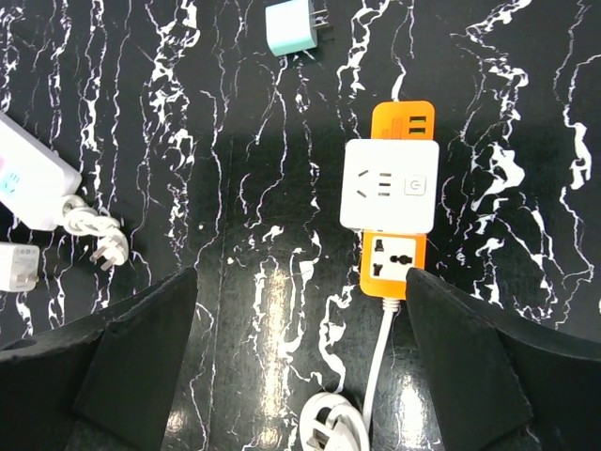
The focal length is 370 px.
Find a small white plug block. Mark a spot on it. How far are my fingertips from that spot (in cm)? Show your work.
Where the fingertips would meet: pixel (299, 277), depth: about 14.9 cm
Small white plug block: pixel (20, 258), depth: about 42.4 cm
Forward = object depth - fingertip depth = 42.4 - 14.9 = 27.5 cm
Right of the fingertips: about -33.0 cm
Down from the fingertips: about 1.5 cm
Total distance = sqrt(forward^2 + right^2 + down^2) = sqrt(27.5^2 + (-33.0)^2 + 1.5^2) = 43.0 cm
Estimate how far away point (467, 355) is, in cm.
9.3
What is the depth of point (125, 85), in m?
0.424
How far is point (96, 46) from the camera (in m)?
0.442
